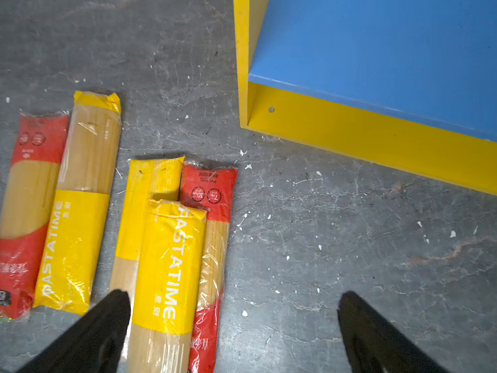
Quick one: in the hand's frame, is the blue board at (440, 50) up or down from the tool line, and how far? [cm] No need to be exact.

9 centimetres up.

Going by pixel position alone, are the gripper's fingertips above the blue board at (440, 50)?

No.

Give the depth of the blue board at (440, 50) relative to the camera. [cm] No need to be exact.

~23 centimetres.

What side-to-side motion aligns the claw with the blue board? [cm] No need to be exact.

21 centimetres to the right.

